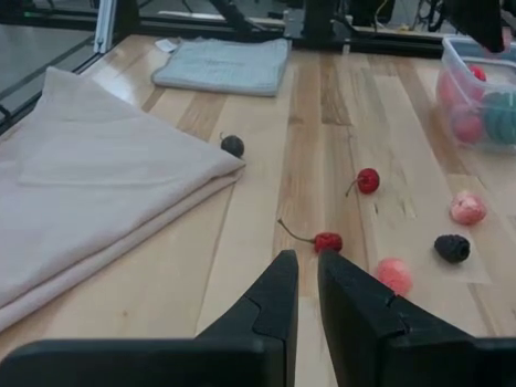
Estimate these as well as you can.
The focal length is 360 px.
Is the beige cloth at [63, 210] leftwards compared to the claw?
yep
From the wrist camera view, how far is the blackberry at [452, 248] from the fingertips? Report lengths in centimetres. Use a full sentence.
Measured from the fingertips, the blackberry at [452, 248] is 21.7cm away.
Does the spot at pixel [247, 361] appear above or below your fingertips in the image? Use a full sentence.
The spot at pixel [247, 361] appears below the fingertips in the image.
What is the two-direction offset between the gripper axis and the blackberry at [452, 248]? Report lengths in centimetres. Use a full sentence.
Aligning the claw with the blackberry at [452, 248] in the end effector's frame takes 13.0cm to the right and 7.8cm down.
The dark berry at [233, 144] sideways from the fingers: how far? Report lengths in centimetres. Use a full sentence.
Measured sideways from the fingers, the position of the dark berry at [233, 144] is 5.3cm to the left.
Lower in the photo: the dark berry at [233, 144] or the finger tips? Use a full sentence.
In the photo, the finger tips appear lower than the dark berry at [233, 144].
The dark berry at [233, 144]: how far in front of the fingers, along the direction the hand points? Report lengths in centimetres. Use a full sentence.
The along-axis distance from the fingertips to the dark berry at [233, 144] works out to 27.7cm.
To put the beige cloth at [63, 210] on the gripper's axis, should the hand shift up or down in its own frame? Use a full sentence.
In gripper coordinates, pointing straight at the beige cloth at [63, 210] requires the gripper to move down.
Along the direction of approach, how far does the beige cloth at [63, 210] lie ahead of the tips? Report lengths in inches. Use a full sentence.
In the pointing direction, the distance still to close between the jaws and the beige cloth at [63, 210] is 7.2in.
